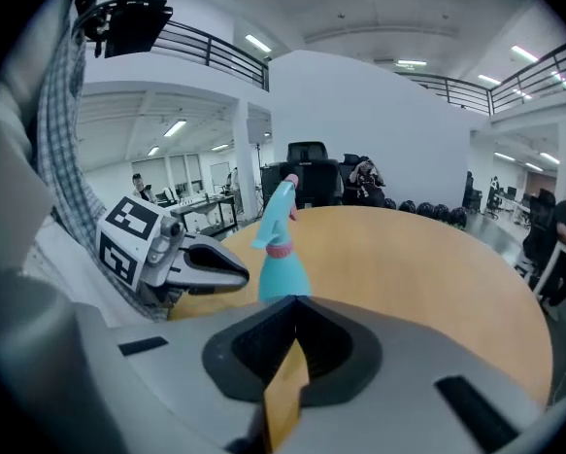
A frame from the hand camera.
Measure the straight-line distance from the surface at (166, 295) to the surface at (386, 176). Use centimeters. 290.8 cm
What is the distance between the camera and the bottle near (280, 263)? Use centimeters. 15.1 cm
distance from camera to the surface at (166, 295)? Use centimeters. 14.5 cm
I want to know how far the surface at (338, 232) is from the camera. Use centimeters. 47.9 cm
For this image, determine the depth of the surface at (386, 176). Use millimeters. 2101 mm
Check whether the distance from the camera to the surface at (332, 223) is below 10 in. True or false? false
